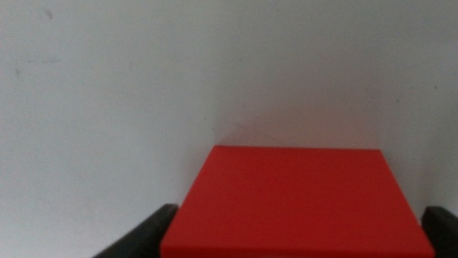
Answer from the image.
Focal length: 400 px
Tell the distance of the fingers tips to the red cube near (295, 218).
35 mm
